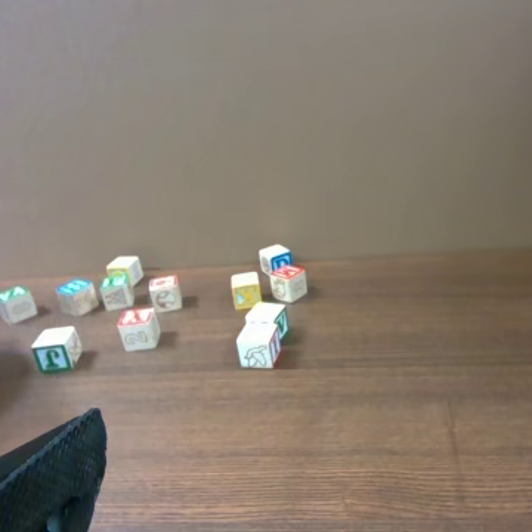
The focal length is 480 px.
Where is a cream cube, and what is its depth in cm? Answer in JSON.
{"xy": [139, 327], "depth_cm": 46.3}
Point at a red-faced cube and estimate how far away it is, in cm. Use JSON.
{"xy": [287, 280], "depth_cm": 52.8}
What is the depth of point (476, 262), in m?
0.593
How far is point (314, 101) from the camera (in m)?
0.554
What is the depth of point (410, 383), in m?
0.394
